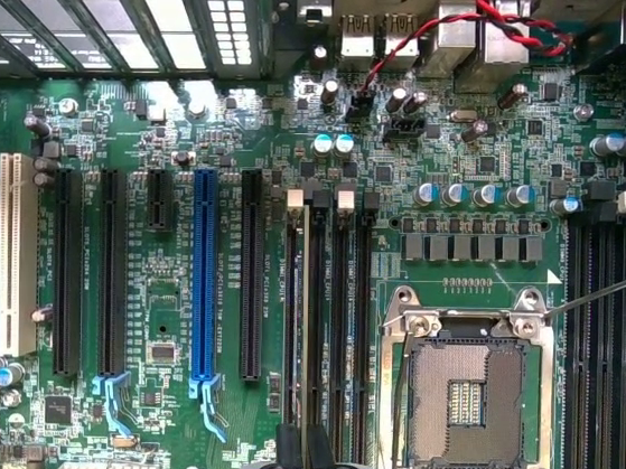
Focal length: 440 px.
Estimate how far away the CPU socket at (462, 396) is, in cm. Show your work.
Physical span ≈ 7.7 cm
Edge pixels: (379, 396), (553, 397)
Span in pixels = √((553 - 379)² + (397 - 396)²) = 174 px
Distance from the camera = focal length × physical span / span in pixels = 440 × 7.7 / 174 = 19.5 cm
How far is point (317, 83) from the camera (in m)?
0.196
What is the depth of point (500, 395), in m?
0.193
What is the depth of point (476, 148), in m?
0.195
